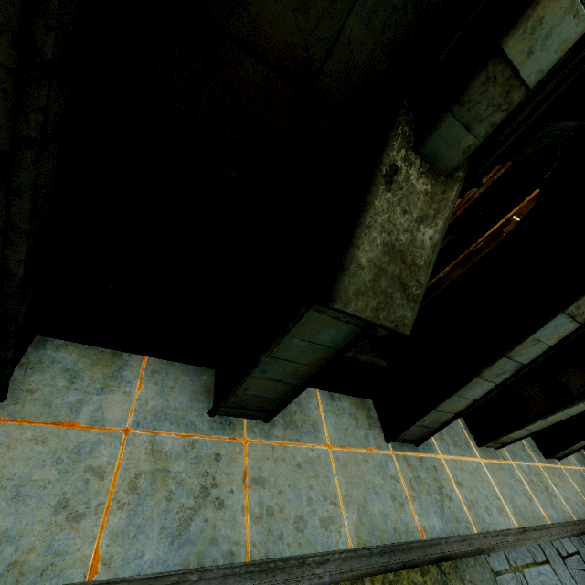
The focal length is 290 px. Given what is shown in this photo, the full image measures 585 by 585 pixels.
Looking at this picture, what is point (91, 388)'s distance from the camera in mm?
2588

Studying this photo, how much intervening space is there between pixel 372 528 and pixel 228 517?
1.66 metres

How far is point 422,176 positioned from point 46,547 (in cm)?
339

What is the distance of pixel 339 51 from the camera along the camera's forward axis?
1683 mm

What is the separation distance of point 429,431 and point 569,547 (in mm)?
4064

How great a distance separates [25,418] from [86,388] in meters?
0.43

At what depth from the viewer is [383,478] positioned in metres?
3.66

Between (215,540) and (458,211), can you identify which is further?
(458,211)

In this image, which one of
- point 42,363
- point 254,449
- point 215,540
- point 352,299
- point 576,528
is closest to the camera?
point 352,299

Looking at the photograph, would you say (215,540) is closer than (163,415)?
Yes

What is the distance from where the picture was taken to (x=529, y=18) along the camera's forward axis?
58.3 inches

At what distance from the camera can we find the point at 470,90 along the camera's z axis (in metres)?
1.67

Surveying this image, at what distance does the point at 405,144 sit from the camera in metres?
1.83

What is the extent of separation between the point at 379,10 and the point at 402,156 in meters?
0.75

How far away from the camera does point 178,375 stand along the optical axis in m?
3.12

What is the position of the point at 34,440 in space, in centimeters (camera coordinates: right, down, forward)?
(-191, 109, 216)

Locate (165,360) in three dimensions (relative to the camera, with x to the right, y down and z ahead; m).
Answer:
(-1.36, 0.73, 3.15)

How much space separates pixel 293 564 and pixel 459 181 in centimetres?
349

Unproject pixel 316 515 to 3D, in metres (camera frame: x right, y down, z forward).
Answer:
(0.24, 2.21, 2.91)

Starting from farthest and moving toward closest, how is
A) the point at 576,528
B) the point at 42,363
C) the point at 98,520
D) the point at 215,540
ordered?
1. the point at 576,528
2. the point at 42,363
3. the point at 215,540
4. the point at 98,520

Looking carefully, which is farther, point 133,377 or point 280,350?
point 133,377

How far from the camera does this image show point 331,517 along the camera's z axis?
9.75ft

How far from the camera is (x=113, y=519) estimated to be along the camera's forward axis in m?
2.10
